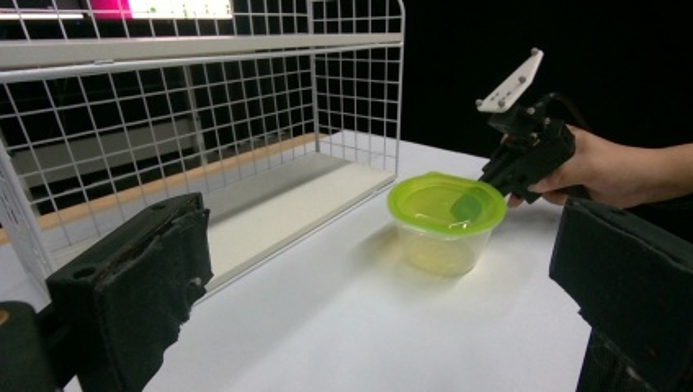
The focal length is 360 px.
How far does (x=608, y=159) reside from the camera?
0.34m

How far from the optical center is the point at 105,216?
1.382 ft

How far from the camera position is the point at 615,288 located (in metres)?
0.07

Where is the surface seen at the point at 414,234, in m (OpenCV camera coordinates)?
(0.058, 0.033, 0.306)

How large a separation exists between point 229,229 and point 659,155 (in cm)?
42.9

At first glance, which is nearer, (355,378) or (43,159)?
(355,378)

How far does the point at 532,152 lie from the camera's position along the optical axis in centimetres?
33.8

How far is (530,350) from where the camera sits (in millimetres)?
251

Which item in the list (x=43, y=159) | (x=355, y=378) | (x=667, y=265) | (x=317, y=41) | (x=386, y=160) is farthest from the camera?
(x=386, y=160)

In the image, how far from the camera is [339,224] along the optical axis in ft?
1.35

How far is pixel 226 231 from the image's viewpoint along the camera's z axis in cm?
37.2

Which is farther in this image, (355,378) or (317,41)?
(317,41)

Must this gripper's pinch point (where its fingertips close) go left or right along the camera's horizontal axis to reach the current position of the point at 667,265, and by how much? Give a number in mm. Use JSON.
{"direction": "right", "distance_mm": 47}

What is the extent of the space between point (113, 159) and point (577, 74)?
27.61 inches

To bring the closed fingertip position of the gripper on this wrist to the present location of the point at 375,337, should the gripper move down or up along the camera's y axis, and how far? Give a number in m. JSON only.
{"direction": "down", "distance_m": 0.097}

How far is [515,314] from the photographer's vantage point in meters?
0.28

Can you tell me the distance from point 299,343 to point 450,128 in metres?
0.60

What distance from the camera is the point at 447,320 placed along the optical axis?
0.28 m

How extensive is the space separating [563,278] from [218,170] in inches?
20.81

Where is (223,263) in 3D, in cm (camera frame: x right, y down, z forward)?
(-11.2, 6.1, 32.1)

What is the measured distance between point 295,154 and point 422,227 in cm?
37.7

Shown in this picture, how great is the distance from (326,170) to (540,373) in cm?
36.2

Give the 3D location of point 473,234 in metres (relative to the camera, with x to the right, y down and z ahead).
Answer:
(0.100, 0.030, 0.282)

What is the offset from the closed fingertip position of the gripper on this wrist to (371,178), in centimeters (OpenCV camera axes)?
(2.5, -3.2, 38.0)

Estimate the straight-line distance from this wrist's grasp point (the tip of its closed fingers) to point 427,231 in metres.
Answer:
0.18

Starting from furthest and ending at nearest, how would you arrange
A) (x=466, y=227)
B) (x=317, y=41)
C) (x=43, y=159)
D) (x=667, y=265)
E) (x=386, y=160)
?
(x=386, y=160)
(x=43, y=159)
(x=317, y=41)
(x=466, y=227)
(x=667, y=265)

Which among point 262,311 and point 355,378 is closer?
point 355,378
